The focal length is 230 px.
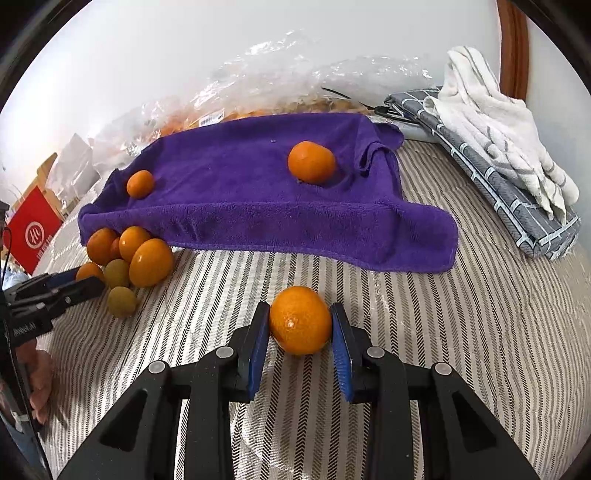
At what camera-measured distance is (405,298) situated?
0.421ft

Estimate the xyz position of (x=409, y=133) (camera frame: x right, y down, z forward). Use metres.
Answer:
(0.156, -0.168, 0.266)

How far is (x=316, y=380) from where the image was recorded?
0.104 meters

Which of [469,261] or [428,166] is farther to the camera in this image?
[428,166]

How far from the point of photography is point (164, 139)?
299mm

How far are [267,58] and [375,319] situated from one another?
1.391 feet

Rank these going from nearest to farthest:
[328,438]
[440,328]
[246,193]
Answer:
[328,438] → [440,328] → [246,193]

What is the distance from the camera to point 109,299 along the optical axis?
126 millimetres

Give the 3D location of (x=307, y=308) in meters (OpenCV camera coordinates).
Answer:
(0.003, 0.026, 0.103)

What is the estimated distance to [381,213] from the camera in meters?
0.127

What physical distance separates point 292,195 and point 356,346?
0.143 metres

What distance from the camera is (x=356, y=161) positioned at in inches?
7.74

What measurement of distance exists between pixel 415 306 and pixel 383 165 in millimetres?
110

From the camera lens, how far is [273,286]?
145 mm

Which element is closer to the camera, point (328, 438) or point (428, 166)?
point (328, 438)

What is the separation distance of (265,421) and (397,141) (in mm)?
304

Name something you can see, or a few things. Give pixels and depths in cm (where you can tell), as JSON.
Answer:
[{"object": "red box", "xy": [33, 229]}, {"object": "mandarin", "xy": [300, 320], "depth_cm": 10.0}, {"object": "towel", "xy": [240, 192], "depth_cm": 20.9}]

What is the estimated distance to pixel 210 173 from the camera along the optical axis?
244 millimetres
